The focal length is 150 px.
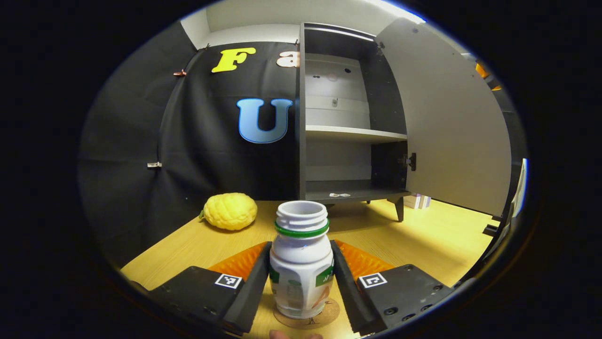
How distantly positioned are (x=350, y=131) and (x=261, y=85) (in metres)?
0.690

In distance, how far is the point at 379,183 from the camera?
54.2 centimetres

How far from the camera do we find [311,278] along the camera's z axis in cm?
8.4

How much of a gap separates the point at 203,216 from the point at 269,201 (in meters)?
0.360

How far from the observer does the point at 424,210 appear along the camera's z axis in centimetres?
49.1

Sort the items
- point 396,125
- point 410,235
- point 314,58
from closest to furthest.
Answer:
point 410,235 < point 396,125 < point 314,58

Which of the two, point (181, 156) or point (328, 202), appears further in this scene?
point (181, 156)

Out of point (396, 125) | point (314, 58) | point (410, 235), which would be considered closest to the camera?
point (410, 235)

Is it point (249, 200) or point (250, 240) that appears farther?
point (249, 200)

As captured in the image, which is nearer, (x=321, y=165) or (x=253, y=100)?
(x=321, y=165)

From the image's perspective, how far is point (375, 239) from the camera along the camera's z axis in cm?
35.3

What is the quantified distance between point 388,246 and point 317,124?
58.8cm

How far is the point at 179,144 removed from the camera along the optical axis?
2.182 ft

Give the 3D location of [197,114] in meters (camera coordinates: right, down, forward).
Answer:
(-0.599, -0.381, 0.675)

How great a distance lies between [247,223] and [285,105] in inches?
27.29

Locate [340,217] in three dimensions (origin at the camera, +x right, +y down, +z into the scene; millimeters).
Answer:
(154, 198, 535)

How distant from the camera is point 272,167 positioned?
2.590 feet

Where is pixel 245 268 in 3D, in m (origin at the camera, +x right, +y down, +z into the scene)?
(-0.041, 0.084, 0.086)

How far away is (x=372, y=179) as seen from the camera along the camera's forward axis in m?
0.636

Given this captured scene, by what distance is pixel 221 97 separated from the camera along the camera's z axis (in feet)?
2.282

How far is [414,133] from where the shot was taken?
0.349 m

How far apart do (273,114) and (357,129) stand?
21.30 inches

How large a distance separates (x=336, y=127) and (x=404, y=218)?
467 millimetres
